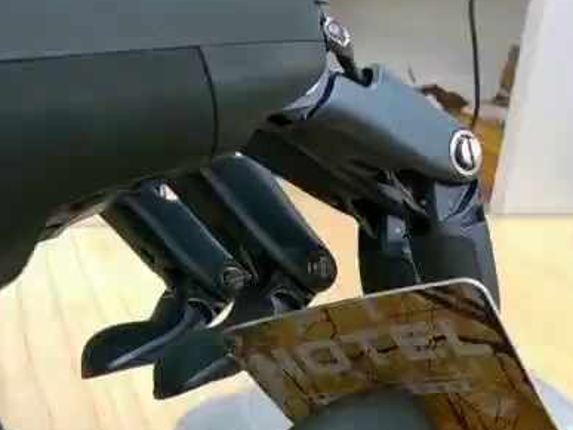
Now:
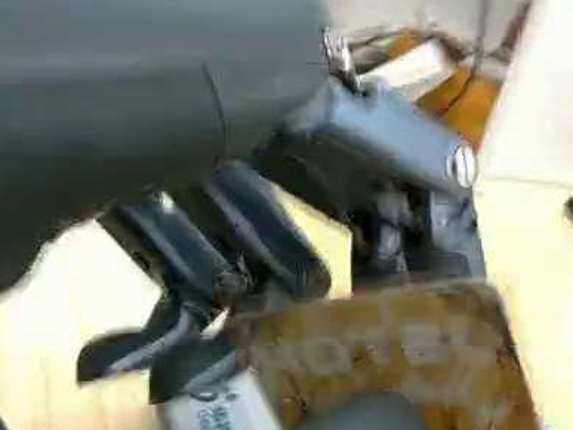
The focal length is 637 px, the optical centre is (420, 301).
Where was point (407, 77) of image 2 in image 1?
hidden
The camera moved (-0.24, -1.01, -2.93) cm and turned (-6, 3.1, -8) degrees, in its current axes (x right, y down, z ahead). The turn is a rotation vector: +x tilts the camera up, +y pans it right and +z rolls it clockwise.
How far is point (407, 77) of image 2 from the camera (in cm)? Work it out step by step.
Same point in image 1: hidden, so can't triangulate
Estimated depth ~ 65.2 cm
